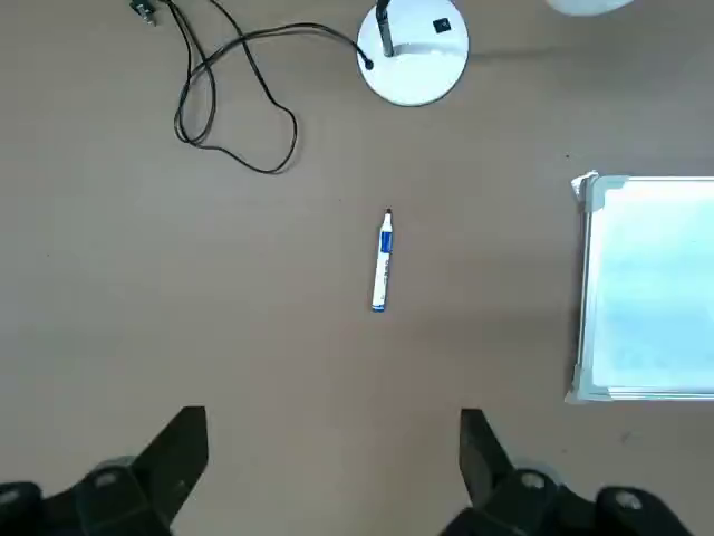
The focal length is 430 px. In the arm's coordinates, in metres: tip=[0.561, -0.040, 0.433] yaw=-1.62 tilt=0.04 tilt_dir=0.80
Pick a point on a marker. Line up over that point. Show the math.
Marker: at (385, 233)
Where the gripper would land: (368, 279)
Gap right in the picture ~ 0.023 m
Gap up in the picture ~ 0.061 m
Picture right, in the arm's axes = (cos(yaw), sin(yaw)) = (cos(-1.62), sin(-1.62)) = (-0.049, -0.999)
Picture up, in the arm's axes = (-sin(yaw), cos(yaw)) = (0.999, -0.049)
Move = gap right * picture right + gap up * picture up = 0.023 * (-0.049, -0.999) + 0.061 * (0.999, -0.049) = (0.060, -0.026) m
Goal = tip + move = (0.561, -0.040) + (0.060, -0.026) = (0.621, -0.066) m
Length of the move = sqrt(0.060**2 + (-0.026)**2) = 0.065 m
Lined up already (within 0.02 m)? 0.065 >= 0.02, so no
